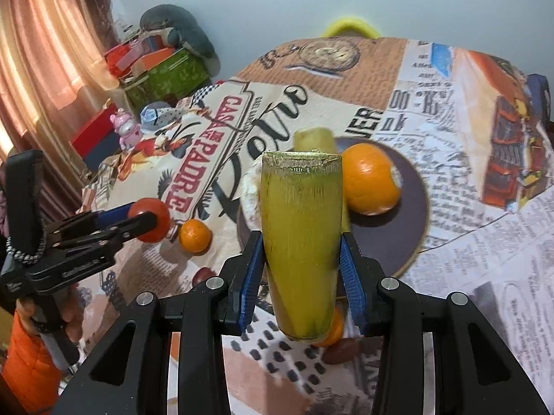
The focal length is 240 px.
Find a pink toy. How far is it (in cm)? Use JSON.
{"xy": [128, 130], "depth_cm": 73.7}
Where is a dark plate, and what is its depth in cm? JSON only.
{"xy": [390, 237], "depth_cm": 19.9}
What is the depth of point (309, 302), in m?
0.106
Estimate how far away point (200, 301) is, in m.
0.066
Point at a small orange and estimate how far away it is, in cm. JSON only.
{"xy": [371, 178], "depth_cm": 18.4}
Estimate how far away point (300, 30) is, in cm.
112.3
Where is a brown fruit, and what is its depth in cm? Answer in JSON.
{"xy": [345, 350], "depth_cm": 14.1}
